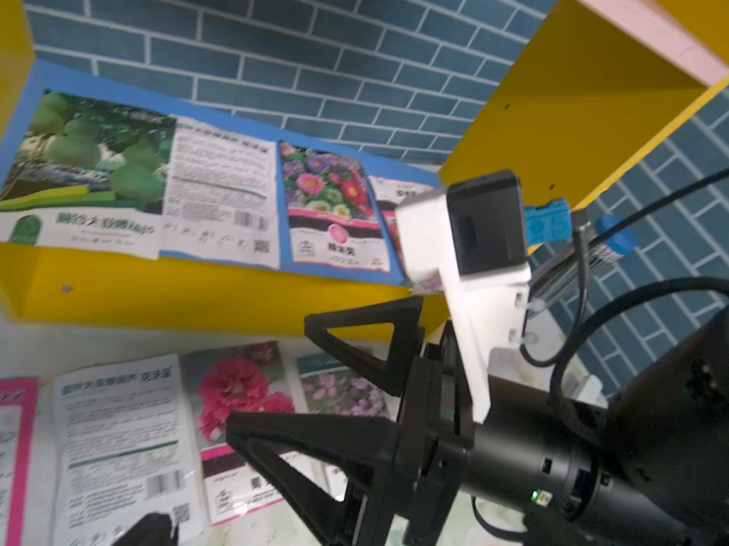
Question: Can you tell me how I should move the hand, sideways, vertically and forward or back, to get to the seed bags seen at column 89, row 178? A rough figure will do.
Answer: 0.22 meters left, then 0.04 meters up, then 0.26 meters forward

